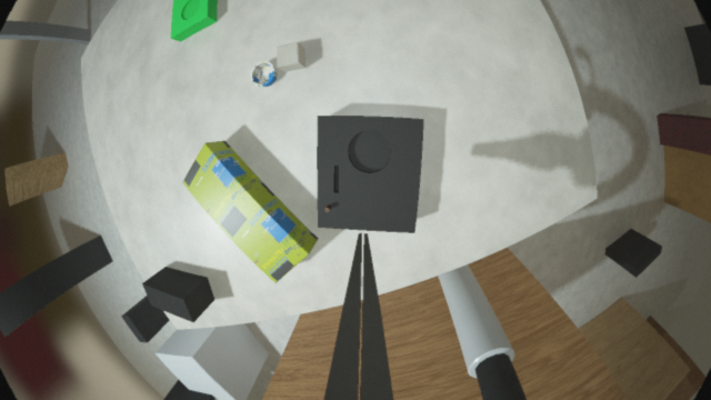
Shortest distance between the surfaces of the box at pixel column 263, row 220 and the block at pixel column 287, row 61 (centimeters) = 11.5 cm
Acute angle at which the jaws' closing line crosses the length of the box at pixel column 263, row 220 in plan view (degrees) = 45°
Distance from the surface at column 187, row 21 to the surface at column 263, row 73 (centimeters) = 15.8 cm
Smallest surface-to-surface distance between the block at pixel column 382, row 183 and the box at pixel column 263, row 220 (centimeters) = 2.7 cm
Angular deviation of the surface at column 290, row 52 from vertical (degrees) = 90°
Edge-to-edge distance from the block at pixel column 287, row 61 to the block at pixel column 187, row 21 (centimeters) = 12.8 cm
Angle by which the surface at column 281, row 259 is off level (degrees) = 0°
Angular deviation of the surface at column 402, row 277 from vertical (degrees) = 90°
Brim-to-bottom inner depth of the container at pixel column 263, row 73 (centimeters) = 1.2 cm
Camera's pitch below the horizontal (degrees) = 73°
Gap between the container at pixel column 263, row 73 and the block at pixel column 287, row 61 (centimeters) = 0.8 cm
